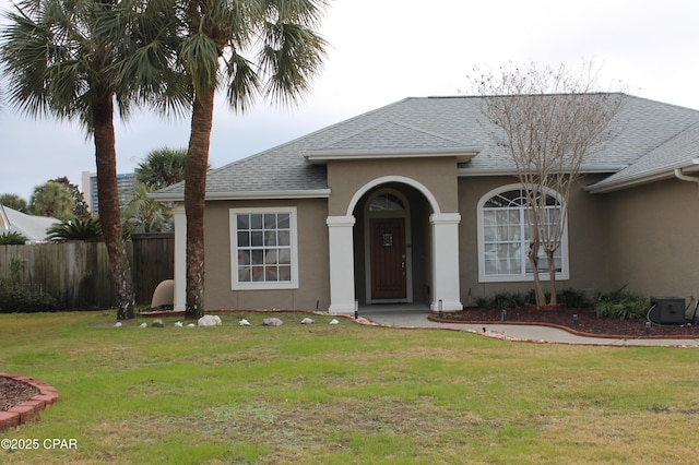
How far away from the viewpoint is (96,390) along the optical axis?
23.0 feet

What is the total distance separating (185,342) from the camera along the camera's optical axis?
1059cm

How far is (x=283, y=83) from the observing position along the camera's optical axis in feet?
45.2

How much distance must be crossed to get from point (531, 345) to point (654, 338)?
2.26m

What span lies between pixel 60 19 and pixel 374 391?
10.0 meters

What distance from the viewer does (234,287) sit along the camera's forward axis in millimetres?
15555

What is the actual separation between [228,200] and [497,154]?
6282 mm

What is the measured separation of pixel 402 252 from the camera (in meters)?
17.8

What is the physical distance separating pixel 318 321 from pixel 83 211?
39.3m

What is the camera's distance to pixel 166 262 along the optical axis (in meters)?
19.5

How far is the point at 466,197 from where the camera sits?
16.0m

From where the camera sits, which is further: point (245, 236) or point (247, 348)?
point (245, 236)

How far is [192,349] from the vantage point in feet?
32.1

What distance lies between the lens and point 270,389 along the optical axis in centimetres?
705

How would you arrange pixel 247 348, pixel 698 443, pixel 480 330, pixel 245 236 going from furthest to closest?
pixel 245 236 > pixel 480 330 > pixel 247 348 > pixel 698 443

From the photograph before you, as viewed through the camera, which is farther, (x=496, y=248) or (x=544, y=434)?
(x=496, y=248)

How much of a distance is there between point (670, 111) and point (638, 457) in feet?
52.1

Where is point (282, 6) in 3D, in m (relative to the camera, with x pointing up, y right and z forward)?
(4.14, -1.23, 12.72)

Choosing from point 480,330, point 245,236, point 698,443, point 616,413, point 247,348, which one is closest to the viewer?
point 698,443

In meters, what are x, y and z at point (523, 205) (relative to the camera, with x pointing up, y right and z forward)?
(0.62, 4.02, 16.08)

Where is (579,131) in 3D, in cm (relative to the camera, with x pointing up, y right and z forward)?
(208, 473, 1431)

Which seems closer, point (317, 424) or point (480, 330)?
point (317, 424)

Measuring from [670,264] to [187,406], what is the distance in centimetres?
1060
